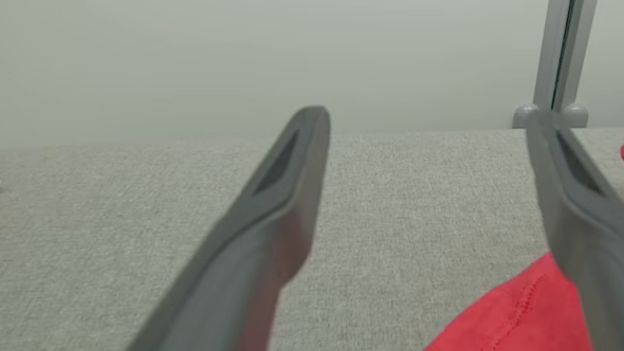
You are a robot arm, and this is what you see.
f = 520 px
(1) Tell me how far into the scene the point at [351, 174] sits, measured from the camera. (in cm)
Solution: ~37 centimetres
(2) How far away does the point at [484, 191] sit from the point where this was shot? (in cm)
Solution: ~33 centimetres
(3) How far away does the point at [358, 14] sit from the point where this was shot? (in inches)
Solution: ~25 inches
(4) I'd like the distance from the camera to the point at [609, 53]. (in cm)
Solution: ~63 centimetres
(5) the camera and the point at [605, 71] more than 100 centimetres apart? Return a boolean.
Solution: False
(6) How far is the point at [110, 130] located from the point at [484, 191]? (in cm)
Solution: ~59 centimetres
